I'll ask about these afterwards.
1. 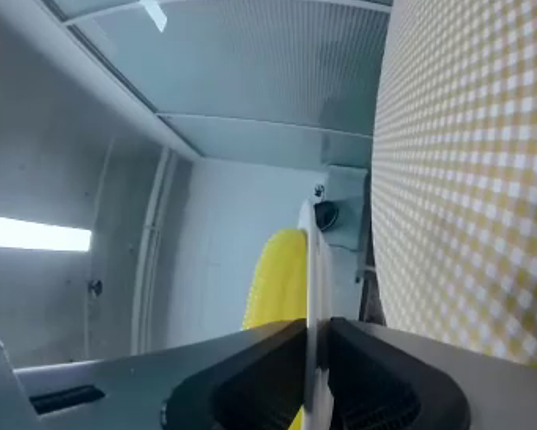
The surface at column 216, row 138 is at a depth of 7.7 feet.
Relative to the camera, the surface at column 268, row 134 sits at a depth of 6.7 feet.
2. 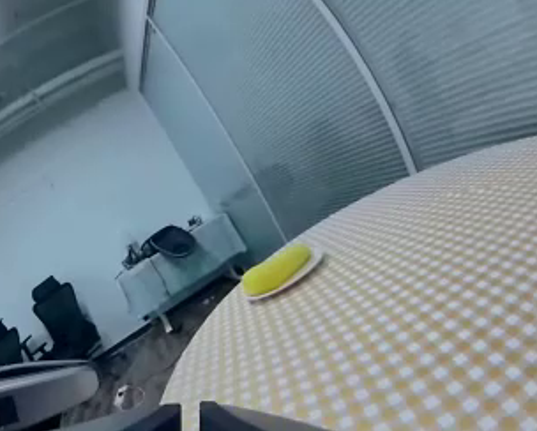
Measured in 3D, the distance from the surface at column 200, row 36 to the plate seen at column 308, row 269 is 5.2 feet.
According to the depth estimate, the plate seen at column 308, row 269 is 1.5 feet from the camera.
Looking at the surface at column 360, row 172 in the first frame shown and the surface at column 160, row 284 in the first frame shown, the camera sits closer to the surface at column 360, row 172 in the first frame shown.
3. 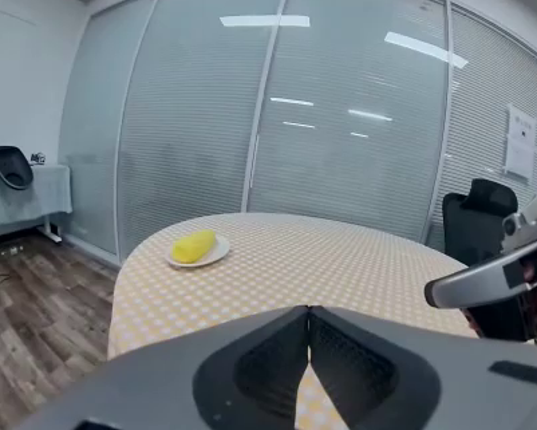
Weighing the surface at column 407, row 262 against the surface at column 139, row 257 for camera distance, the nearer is the surface at column 139, row 257.
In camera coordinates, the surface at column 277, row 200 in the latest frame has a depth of 3.7 feet.
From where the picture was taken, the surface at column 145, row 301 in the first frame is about 8.8 feet away.
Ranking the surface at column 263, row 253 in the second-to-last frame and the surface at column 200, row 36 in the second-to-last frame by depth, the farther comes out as the surface at column 263, row 253 in the second-to-last frame.
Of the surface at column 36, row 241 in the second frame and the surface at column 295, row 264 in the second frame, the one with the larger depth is the surface at column 36, row 241 in the second frame.
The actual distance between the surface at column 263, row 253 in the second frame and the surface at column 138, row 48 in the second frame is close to 6.9 feet.
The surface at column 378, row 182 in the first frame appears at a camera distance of 1.6 feet.
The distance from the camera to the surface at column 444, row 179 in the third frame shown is 2.9 feet.
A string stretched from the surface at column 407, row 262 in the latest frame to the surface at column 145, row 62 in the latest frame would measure 6.4 feet.
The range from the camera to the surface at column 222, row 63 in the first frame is 4.0 feet.
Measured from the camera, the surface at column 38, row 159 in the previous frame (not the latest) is 7.1 feet away.
